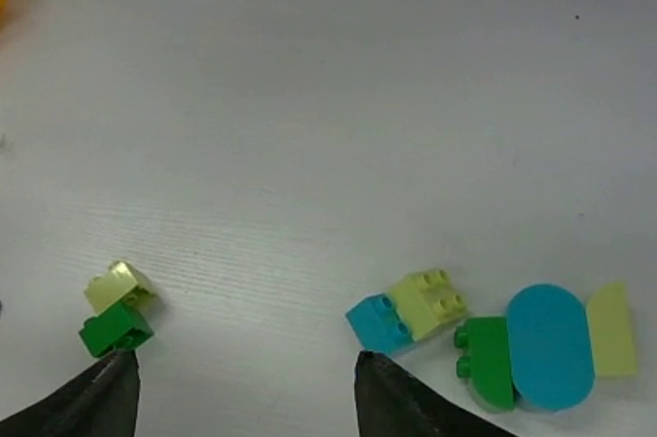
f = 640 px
Q1. Interpolating halfway from the yellow-green brick at pixel (428, 301) toward the green brick at pixel (117, 327), is the new point to the right or left of where you started?
A1. left

Q2. If a robot that mixes up left and right were told to grab the one on the right in this view, which of the yellow-green brick at pixel (428, 301) or the green brick at pixel (117, 327) would it grab?
A2. the green brick

